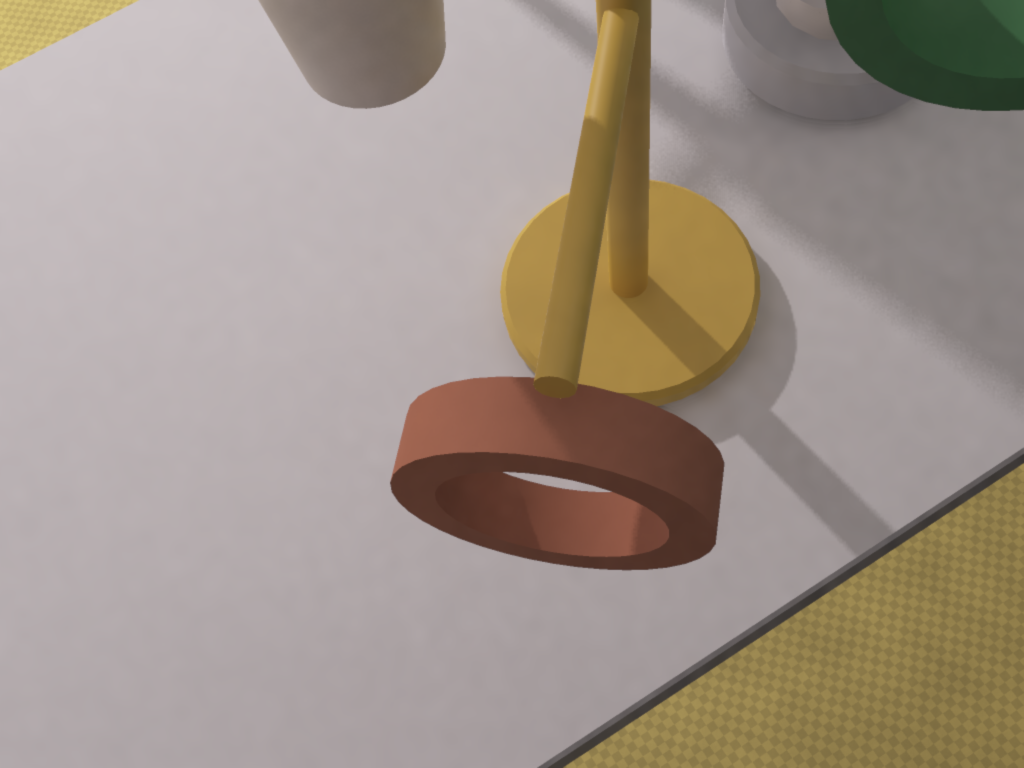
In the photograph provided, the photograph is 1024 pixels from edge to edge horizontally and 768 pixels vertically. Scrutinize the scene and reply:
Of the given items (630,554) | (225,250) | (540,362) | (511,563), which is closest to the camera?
(540,362)

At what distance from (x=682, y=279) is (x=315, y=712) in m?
0.261

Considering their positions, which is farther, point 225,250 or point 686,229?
point 225,250

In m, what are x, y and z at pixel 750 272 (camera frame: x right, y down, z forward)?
(0.115, -0.054, 0.536)

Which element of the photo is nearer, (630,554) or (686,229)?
(630,554)

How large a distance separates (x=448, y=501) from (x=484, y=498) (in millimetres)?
19

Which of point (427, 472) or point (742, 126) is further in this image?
point (742, 126)

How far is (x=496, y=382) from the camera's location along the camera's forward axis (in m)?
0.324

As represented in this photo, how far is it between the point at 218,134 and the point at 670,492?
0.409m

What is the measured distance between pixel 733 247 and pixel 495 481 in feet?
0.695

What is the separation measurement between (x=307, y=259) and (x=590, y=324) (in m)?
0.157

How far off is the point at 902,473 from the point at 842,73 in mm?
203

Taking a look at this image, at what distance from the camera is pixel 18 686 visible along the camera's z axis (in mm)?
498

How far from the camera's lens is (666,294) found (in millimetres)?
535

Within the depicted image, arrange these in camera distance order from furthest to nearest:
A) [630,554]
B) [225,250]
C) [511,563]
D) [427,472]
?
[225,250], [511,563], [630,554], [427,472]

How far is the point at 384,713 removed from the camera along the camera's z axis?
18.76 inches

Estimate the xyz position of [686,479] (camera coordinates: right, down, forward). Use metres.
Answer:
(0.051, 0.028, 0.324)

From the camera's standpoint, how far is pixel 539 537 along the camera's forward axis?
0.394 meters

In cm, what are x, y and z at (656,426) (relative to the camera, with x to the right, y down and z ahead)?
(4.2, 1.2, 32.2)

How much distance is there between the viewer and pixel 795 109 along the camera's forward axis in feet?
1.911

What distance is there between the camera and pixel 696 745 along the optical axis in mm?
1111

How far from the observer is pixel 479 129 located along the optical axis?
0.608 metres

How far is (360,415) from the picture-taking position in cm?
53.9
